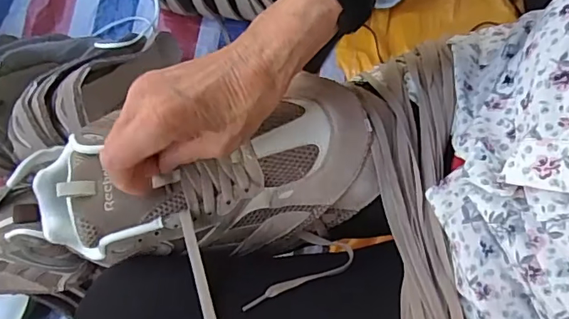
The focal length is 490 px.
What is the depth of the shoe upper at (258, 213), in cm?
37.7
